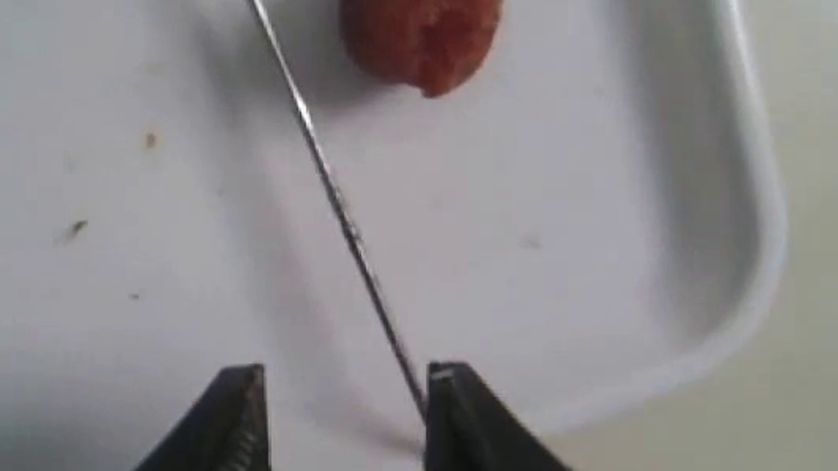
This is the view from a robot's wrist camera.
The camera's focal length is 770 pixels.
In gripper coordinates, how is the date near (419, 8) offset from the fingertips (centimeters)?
1.1 cm to the right, 5.9 cm up and 2.5 cm forward in the gripper frame.
